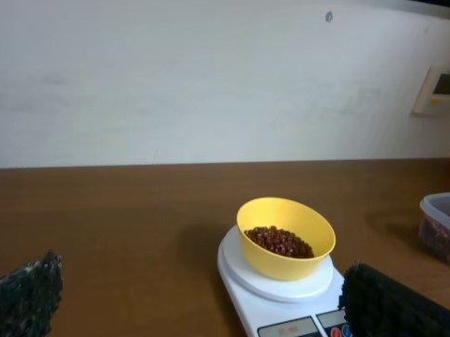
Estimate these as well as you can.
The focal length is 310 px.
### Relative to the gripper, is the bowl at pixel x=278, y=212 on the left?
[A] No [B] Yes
[A] No

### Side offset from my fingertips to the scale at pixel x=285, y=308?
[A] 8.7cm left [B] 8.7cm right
[B] 8.7cm right

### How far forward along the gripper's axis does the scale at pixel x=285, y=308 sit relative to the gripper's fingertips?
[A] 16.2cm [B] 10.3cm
[A] 16.2cm

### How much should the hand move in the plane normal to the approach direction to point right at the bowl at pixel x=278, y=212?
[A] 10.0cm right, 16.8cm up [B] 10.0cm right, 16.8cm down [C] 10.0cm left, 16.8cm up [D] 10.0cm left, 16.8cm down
[B] 10.0cm right, 16.8cm down

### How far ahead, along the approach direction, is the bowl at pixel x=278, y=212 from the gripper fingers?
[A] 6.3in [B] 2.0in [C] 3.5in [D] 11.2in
[D] 11.2in

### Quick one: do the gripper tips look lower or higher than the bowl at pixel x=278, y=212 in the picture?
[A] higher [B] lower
[B] lower

